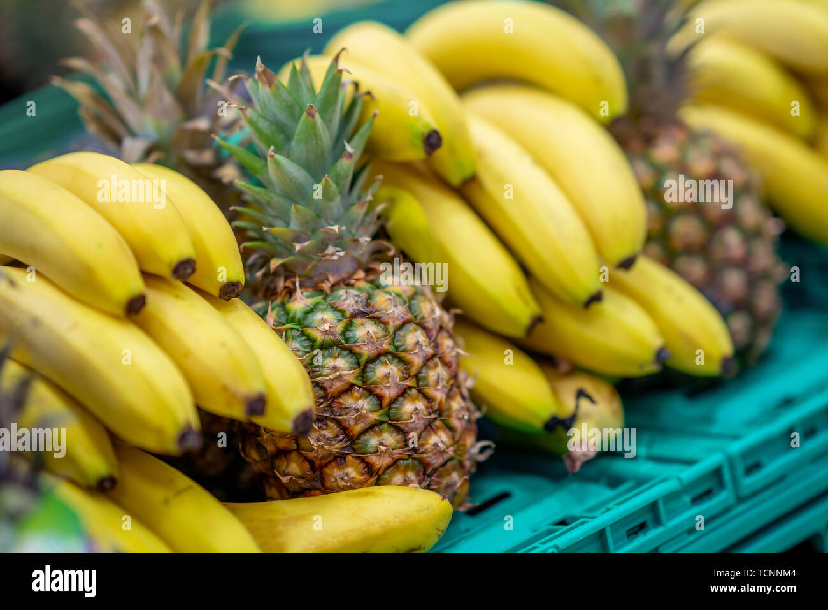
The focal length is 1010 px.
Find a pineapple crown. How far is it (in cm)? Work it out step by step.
Position in the image: (306, 176)
Edge pixels: (295, 62), (316, 283)
Span in pixels = √((316 − 295)² + (283 − 62)²) = 222 px
Real span ≈ 12.3 cm
Depth = focal length × real span ÷ span in pixels = 1010 × 12.3 ÷ 222 = 56.0 cm
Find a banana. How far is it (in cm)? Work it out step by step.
Position in the image: (348, 521)
Edge pixels: (241, 521), (449, 516)
Span in pixels = √((449 − 241)² + (521 − 516)²) = 208 px
Real span ≈ 10.8 cm
Depth = focal length × real span ÷ span in pixels = 1010 × 10.8 ÷ 208 = 52.4 cm
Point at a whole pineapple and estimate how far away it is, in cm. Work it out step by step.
Position in the image: (344, 306)
Edge pixels: (261, 65), (393, 482)
Span in pixels = √((393 − 261)² + (482 − 65)²) = 437 px
Real span ≈ 24.1 cm
Depth = focal length × real span ÷ span in pixels = 1010 × 24.1 ÷ 437 = 55.7 cm
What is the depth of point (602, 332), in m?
0.633
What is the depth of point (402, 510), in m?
0.521
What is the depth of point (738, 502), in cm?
60.5
